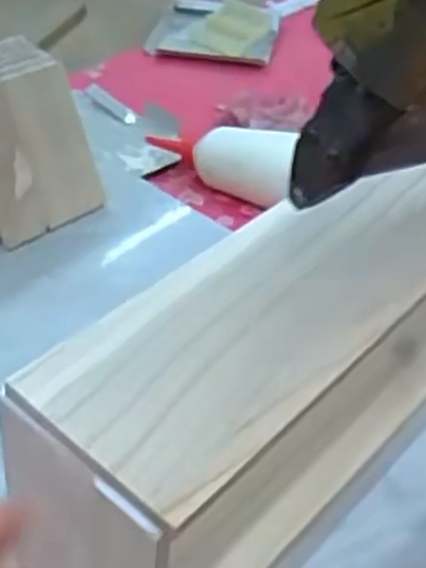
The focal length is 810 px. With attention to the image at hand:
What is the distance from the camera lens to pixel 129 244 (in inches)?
22.96

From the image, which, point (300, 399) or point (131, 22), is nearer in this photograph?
point (300, 399)

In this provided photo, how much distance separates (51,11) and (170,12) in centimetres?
14.1

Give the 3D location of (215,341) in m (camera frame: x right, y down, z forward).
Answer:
(0.001, 0.023, 0.333)

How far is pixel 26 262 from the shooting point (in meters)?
0.551

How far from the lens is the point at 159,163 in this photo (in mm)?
702

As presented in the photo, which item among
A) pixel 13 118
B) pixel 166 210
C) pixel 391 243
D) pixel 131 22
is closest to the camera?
pixel 391 243

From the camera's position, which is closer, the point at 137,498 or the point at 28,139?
the point at 137,498

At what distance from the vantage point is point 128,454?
288 millimetres

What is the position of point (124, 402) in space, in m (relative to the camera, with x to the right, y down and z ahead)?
(-0.033, 0.044, 0.305)

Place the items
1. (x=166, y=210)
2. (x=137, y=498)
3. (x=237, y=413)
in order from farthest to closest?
(x=166, y=210) → (x=237, y=413) → (x=137, y=498)

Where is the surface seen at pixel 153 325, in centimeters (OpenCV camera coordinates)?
(-2.4, 1.7, 33.6)

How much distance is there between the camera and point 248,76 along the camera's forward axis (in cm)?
83.8

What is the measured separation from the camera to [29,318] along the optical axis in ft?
1.695

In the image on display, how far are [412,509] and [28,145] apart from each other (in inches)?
13.48

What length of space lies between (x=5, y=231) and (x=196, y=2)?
49.6 centimetres

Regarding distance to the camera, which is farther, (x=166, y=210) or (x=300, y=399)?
(x=166, y=210)

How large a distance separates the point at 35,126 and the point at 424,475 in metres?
0.343

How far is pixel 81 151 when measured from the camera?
59.4 centimetres

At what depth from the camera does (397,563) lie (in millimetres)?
410

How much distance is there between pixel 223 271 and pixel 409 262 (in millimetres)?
97

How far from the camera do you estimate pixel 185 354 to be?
32.6cm

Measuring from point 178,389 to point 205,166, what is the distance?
14.53 inches
